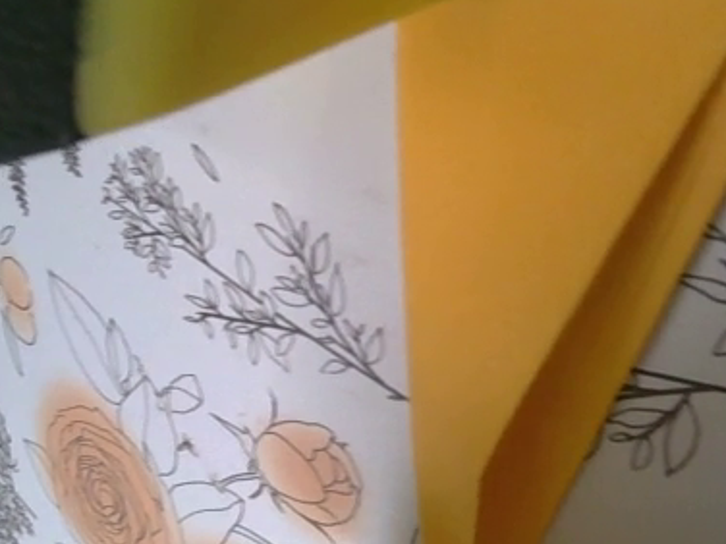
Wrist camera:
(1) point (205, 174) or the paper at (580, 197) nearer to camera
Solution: It looks like the paper at (580, 197) is nearer.
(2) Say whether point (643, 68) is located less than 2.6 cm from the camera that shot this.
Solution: nope
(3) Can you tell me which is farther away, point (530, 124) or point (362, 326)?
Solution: It's point (362, 326).
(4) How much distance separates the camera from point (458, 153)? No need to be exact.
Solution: Depth: 7 cm.
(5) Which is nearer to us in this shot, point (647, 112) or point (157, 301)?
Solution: It looks like point (647, 112) is nearer.
